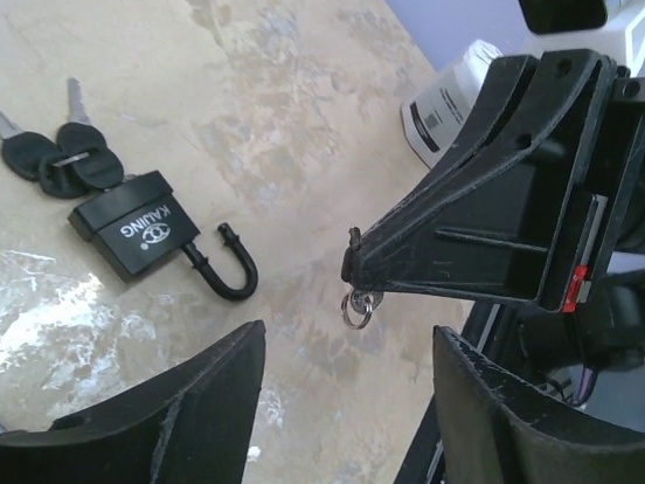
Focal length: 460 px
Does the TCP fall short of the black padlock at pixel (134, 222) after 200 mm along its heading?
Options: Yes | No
No
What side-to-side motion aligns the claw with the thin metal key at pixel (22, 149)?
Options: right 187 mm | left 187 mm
left 187 mm
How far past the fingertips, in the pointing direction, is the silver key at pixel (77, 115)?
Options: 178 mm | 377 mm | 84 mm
178 mm
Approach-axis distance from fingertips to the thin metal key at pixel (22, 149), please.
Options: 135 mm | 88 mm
135 mm
